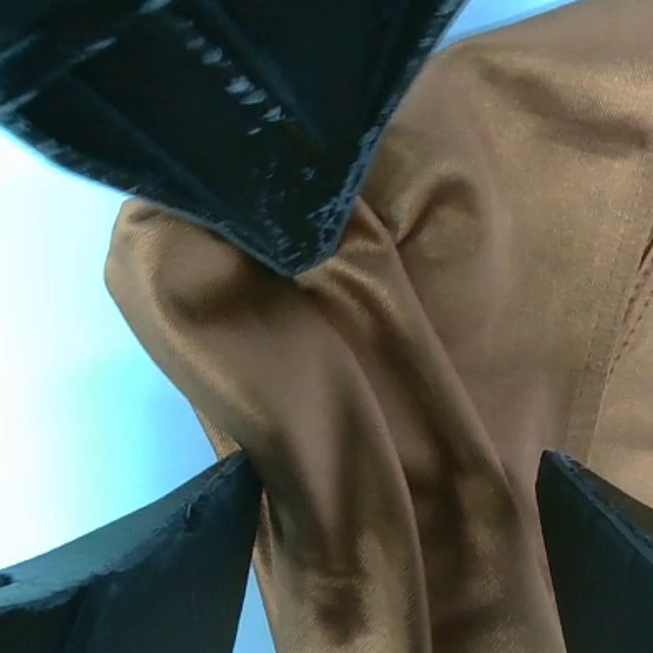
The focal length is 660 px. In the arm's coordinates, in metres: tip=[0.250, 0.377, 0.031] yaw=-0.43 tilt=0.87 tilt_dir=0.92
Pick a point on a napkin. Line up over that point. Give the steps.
Napkin: pixel (412, 537)
Spot straight below the gripper: (387, 456)
Offset right in the picture ~ 0.006 m
Offset up in the picture ~ -0.019 m
Picture right, in the arm's axes = (cos(yaw), sin(yaw)) = (cos(-0.43), sin(-0.43)) = (0.909, -0.417)
Picture up, in the arm's axes = (-sin(yaw), cos(yaw)) = (0.417, 0.909)
Move = offset right * picture right + offset up * picture up = 0.006 * (0.909, -0.417) + (-0.019) * (0.417, 0.909) = (-0.002, -0.020) m
Goal = tip + move = (0.250, 0.377) + (-0.002, -0.020) = (0.248, 0.357) m
Length of the move = sqrt((-0.002)**2 + (-0.020)**2) = 0.02010 m
Lined up before moving (within 0.02 m)? 0.02010 >= 0.02, so no
